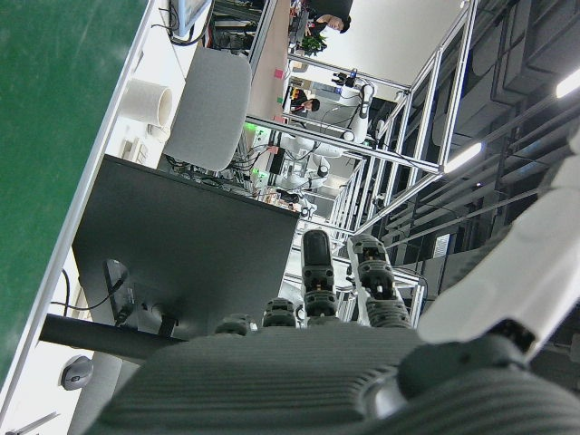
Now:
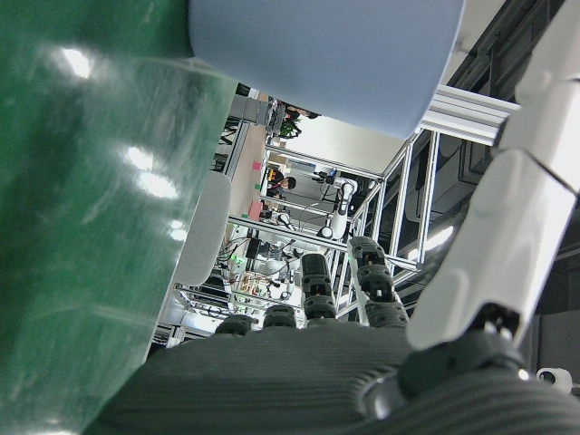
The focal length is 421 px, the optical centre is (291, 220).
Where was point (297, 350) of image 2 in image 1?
on the gripper
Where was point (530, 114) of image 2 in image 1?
out of view
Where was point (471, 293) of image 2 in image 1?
moved
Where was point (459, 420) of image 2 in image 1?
on the gripper
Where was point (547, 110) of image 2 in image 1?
out of view
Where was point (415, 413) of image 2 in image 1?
on the gripper
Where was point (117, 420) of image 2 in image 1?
on the gripper
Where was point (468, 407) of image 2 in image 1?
on the gripper
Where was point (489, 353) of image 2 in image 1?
on the gripper
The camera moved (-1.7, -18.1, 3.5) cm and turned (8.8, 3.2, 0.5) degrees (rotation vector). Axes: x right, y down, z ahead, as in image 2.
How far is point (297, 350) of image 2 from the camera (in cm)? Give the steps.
Same point in image 1: it moves with the camera, so can't triangulate
Depth by eye ≈ 11.1 cm
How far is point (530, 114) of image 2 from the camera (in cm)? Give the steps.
Same point in image 1: out of view, so can't triangulate
Depth by eye ≈ 9.8 cm
